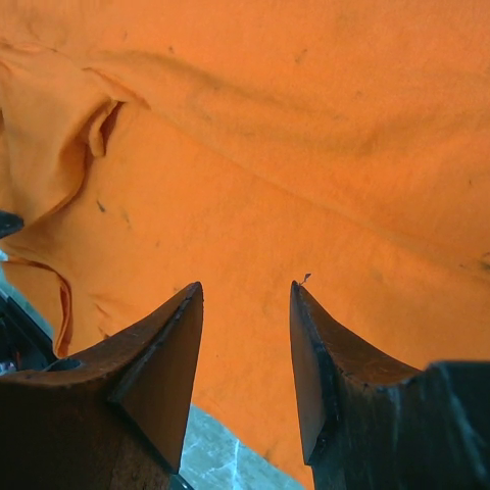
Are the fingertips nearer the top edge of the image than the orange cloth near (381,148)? No.
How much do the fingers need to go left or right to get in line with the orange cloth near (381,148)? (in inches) Best guess: 2.5 in right.
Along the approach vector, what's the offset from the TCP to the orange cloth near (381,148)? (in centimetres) Close to 7.8 cm.
